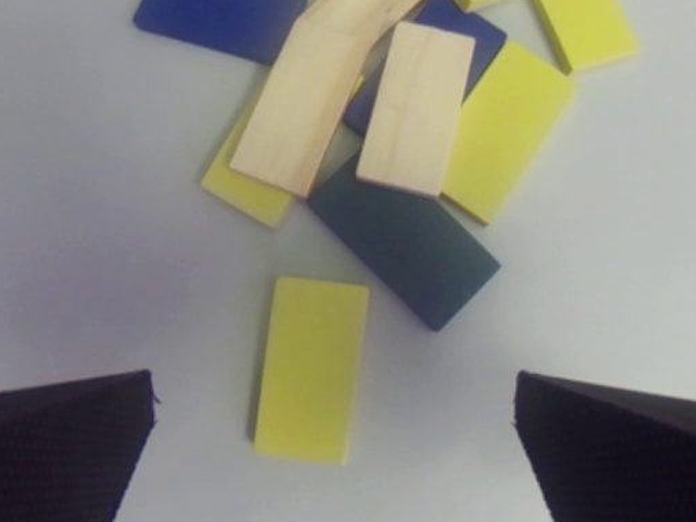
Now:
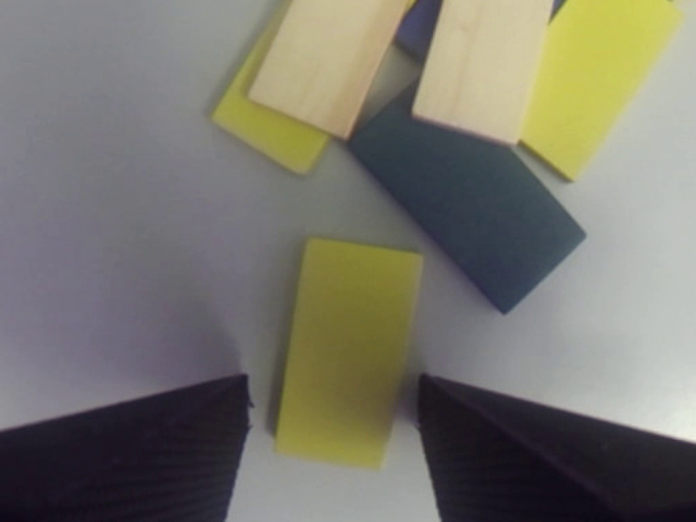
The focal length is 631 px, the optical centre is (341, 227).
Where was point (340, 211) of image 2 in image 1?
[303, 256]
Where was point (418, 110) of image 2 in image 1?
[361, 173]
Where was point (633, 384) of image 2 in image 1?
hidden
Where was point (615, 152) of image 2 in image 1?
[524, 200]
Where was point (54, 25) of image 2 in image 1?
[69, 108]
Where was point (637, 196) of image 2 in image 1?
[544, 234]
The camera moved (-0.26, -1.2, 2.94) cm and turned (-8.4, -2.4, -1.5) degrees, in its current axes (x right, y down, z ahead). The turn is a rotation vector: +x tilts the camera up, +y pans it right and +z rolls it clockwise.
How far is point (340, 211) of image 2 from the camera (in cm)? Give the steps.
Match in image 1: (303, 256)
Lens distortion: small
With the camera's turn undone = (303, 256) rotated by (8.4, 2.4, 1.5) degrees = (330, 163)
Shift in y = 163 − 211 = -48 px
Pixels from centre = 163 − 227 = -64 px
Depth = (focal length × move down − pixels from centre × move ahead) ÷ shift = (631 × (-1.2) − (-64) × 2.94) ÷ (-48) = (-757.2 − (-188.16)) ÷ (-48) = -569.04 ÷ (-48) = 11.9 cm
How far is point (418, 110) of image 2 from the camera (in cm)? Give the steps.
Match in image 1: (361, 173)
Lens distortion: small
With the camera's turn undone = (361, 173) rotated by (8.4, 2.4, 1.5) degrees = (391, 79)
Shift in y = 79 − 110 = -31 px
Pixels from centre = 79 − 227 = -148 px
Depth = (focal length × move down − pixels from centre × move ahead) ÷ shift = (631 × (-1.2) − (-148) × 2.94) ÷ (-31) = (-757.2 − (-435.12)) ÷ (-31) = -322.08 ÷ (-31) = 10.4 cm
